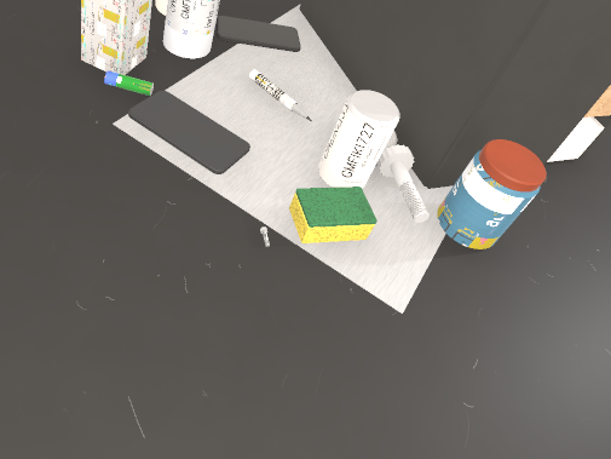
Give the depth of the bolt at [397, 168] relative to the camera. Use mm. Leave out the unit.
758
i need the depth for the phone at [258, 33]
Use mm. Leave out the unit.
922
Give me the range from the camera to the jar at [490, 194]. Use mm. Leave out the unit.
674
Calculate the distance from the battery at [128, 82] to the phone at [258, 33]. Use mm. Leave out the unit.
275
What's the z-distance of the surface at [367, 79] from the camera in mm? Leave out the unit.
877
